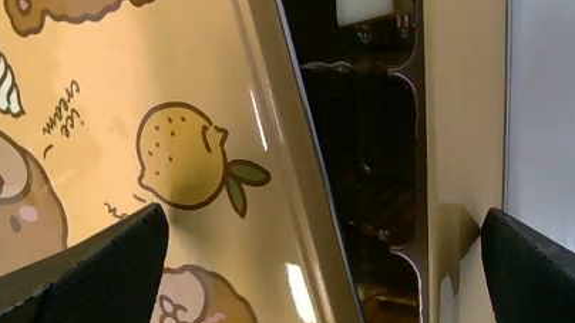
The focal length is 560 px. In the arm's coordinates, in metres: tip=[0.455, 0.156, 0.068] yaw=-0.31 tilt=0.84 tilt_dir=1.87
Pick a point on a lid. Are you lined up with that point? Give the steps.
Lid: at (84, 66)
Going straight down, the gripper lands at: (321, 224)
Gap right in the image: about -0.063 m
Gap up in the image: about 0.041 m
Image right, in the arm's axes = (cos(yaw), sin(yaw)) = (cos(-0.31), sin(-0.31)) = (0.952, -0.305)
Image up, in the arm's axes = (-sin(yaw), cos(yaw)) = (0.305, 0.952)
Move = gap right * image right + gap up * image up = -0.063 * (0.952, -0.305) + 0.041 * (0.305, 0.952) = (-0.047, 0.058) m
Goal = tip + move = (0.455, 0.156) + (-0.047, 0.058) = (0.408, 0.214) m
Length of the move = sqrt((-0.047)^2 + 0.058^2) = 0.075 m
Lined up (within 0.02 m)? 0.075 >= 0.02, so no
